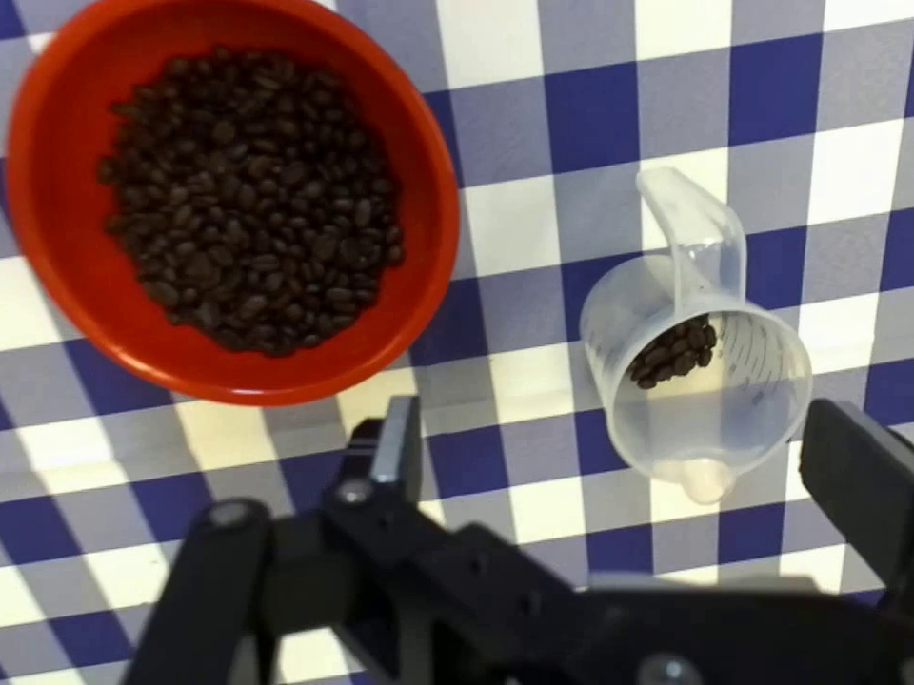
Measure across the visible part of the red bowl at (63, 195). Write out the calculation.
Real span ≈ 16.8 cm
Edges: (8, 203), (458, 203)
Apparent span = 458 − 8 = 450 px
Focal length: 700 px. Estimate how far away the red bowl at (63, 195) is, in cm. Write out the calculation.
Depth = focal length × real span / apparent span = 700 × 16.8 / 450 = 26.1 cm
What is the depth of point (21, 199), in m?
0.260
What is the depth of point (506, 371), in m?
0.373
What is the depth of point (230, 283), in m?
0.306
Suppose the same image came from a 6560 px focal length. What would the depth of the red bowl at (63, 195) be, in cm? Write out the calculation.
Depth = focal length × real span / apparent span = 6560 × 16.8 / 450 = 244.9 cm
